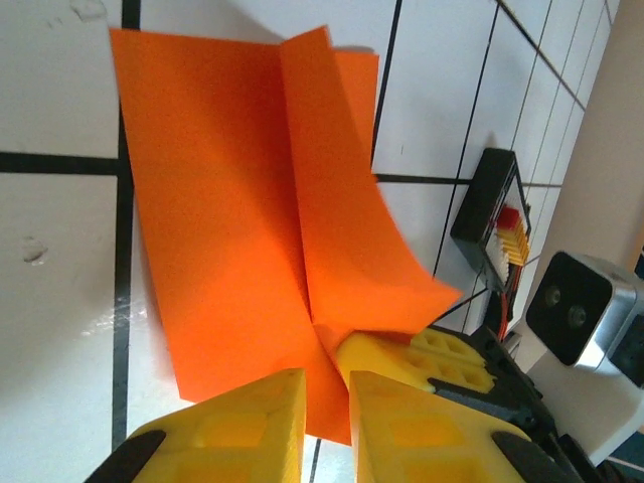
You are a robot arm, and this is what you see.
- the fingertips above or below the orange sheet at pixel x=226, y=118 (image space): below
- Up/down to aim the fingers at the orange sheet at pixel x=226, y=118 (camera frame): up
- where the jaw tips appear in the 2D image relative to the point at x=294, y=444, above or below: above
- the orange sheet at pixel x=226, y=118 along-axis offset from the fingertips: 40 mm
